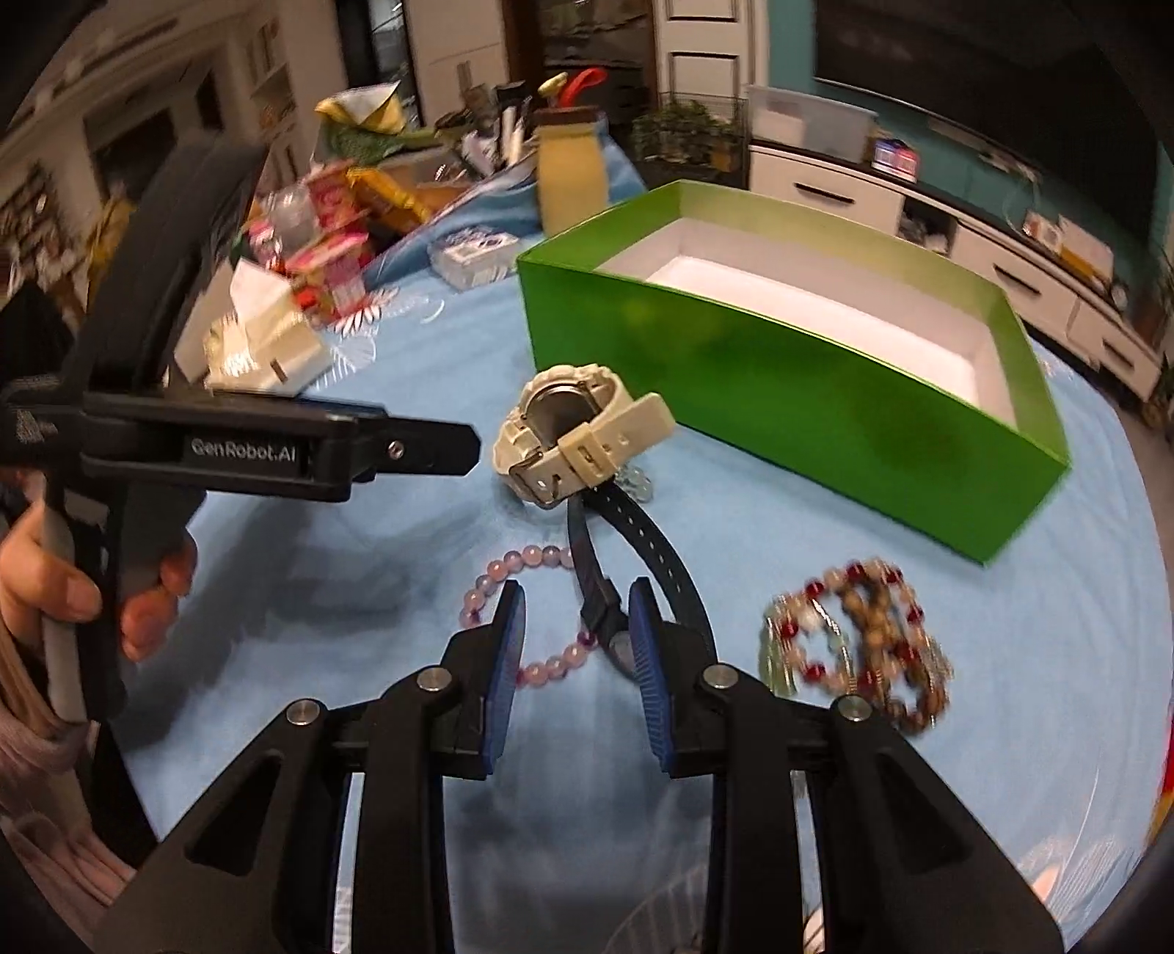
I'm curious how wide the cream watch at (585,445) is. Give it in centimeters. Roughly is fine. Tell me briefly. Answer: 6cm, roughly.
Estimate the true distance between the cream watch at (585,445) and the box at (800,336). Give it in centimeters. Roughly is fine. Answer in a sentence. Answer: I get 9cm.
